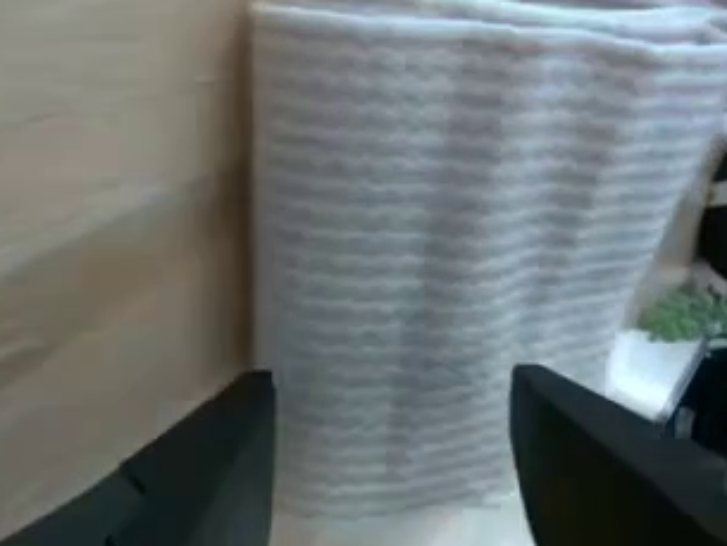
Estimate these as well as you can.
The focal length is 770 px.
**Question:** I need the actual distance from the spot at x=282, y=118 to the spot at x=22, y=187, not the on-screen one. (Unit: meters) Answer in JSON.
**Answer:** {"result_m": 0.036}

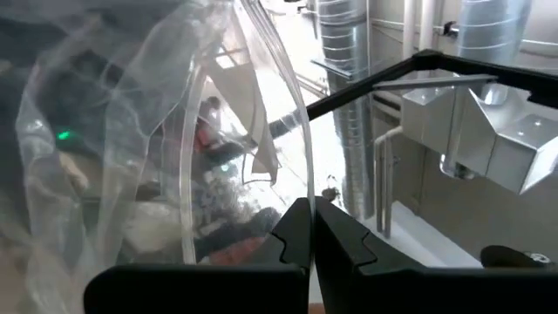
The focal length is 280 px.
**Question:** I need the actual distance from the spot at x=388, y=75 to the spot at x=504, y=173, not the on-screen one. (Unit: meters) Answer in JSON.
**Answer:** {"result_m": 1.356}

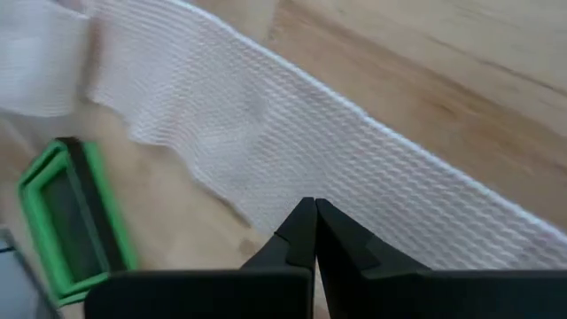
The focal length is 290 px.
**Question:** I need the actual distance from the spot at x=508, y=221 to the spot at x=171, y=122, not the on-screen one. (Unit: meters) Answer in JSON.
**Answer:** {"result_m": 0.158}

